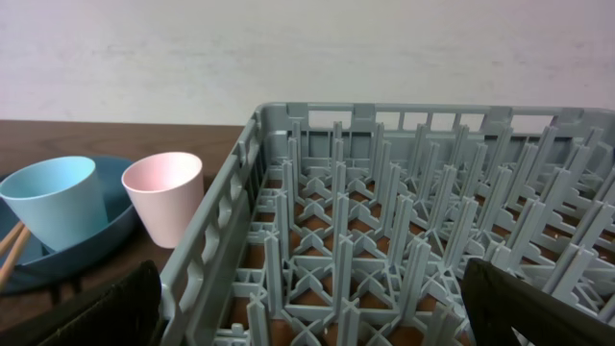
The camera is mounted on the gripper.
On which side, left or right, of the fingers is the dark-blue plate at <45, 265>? Left.
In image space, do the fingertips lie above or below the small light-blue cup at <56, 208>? Below.
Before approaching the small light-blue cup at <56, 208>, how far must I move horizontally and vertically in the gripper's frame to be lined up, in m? 0.223 metres left, 0.073 metres down.
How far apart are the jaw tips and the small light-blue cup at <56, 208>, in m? ~0.286 metres.
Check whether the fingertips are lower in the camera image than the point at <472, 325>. No.
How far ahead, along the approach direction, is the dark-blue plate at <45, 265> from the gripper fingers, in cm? ~13.2 centimetres.
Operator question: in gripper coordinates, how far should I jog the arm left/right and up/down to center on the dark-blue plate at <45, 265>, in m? 0.221 metres left, 0.111 metres down.
